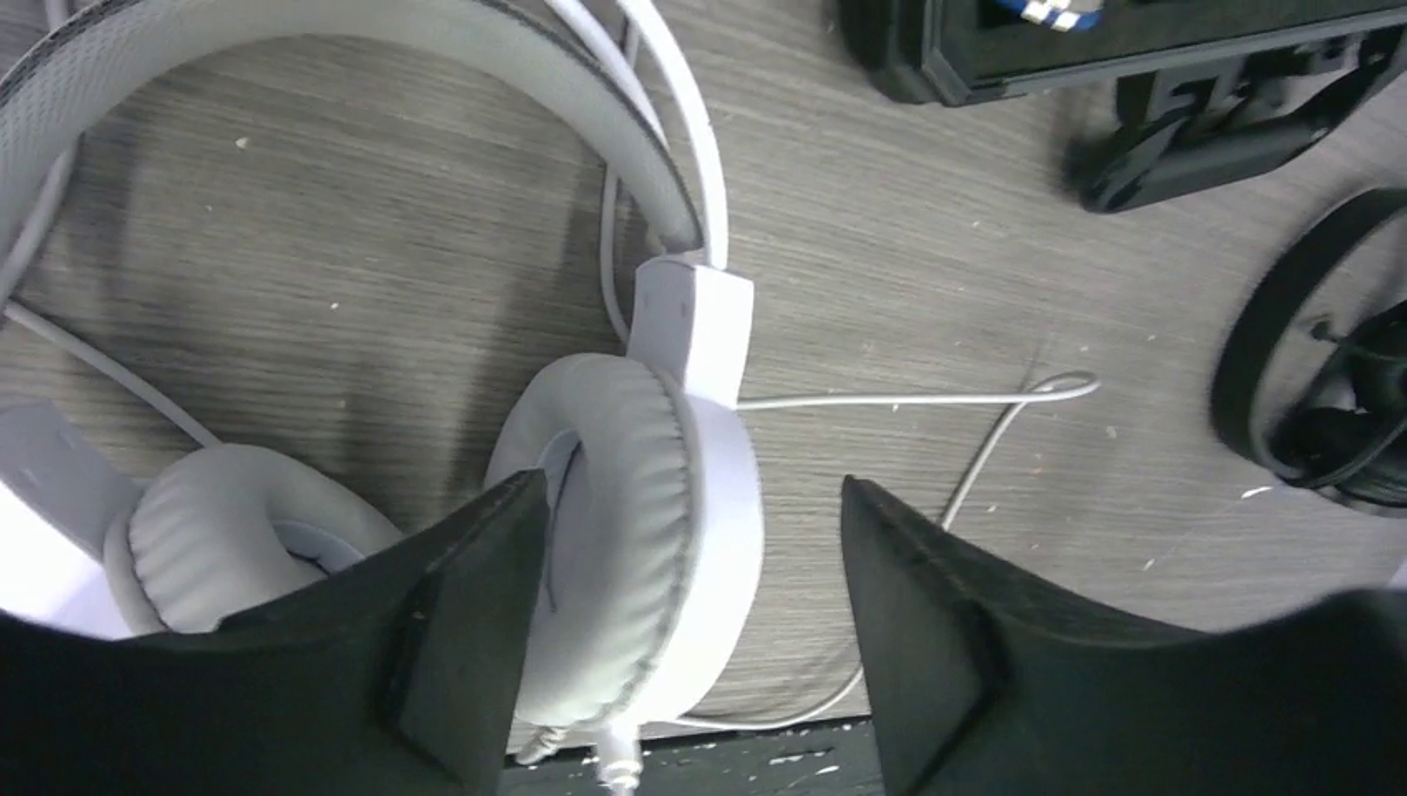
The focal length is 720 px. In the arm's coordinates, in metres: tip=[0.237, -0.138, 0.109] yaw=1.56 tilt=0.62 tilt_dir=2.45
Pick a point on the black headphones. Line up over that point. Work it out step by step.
Black headphones: at (1336, 448)
Where the gripper would land: (661, 453)
Error right in the image ≈ 0.412 m
Error up in the image ≈ -0.103 m
Image right, in the arm's axes = (cos(yaw), sin(yaw)) = (cos(1.56), sin(1.56)) = (0.011, 1.000)
Image up, in the arm's axes = (-sin(yaw), cos(yaw)) = (-1.000, 0.011)
Move = error right * image right + error up * image up = 0.412 * (0.011, 1.000) + (-0.103) * (-1.000, 0.011) = (0.108, 0.411) m
New position = tip + move = (0.237, -0.138) + (0.108, 0.411) = (0.345, 0.273) m
Length of the move = sqrt(0.108^2 + 0.411^2) = 0.425 m
Lined up before moving (within 0.02 m)? 0.425 >= 0.02, so no
